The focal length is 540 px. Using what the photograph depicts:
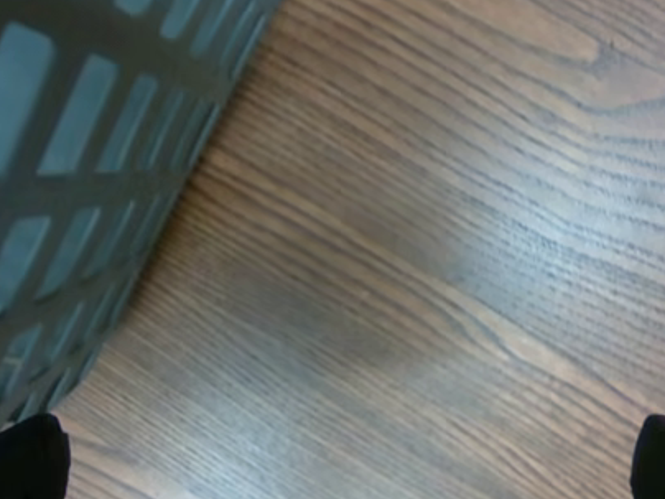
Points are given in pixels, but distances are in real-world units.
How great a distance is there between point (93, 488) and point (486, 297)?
0.226m

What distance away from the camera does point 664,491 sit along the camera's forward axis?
7.7 centimetres

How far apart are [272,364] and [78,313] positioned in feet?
0.325

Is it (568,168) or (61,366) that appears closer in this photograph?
(61,366)

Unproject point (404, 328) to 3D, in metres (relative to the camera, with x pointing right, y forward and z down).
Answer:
(0.034, 0.251, 0.037)

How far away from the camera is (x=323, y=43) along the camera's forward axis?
0.240 m

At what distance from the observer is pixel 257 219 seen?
0.830ft

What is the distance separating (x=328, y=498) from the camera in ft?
0.870

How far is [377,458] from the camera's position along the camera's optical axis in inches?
10.22

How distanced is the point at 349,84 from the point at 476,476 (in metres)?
0.194

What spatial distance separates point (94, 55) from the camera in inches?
4.29

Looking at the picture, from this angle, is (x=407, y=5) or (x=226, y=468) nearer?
(x=407, y=5)

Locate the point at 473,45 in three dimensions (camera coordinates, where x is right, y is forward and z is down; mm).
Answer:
(62, 233, -89)

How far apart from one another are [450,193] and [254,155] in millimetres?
92

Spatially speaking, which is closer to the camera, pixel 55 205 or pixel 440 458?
pixel 55 205

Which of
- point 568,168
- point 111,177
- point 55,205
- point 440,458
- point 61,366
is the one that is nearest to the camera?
point 55,205

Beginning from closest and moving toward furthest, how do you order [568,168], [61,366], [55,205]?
[55,205]
[61,366]
[568,168]

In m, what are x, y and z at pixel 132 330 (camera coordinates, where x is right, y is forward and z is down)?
(-0.100, 0.267, 0.040)

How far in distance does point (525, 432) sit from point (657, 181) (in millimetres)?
128

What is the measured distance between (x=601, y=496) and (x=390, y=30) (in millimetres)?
238

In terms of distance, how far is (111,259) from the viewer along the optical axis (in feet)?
0.647

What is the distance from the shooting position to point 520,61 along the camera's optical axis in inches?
9.10

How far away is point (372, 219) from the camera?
246 millimetres
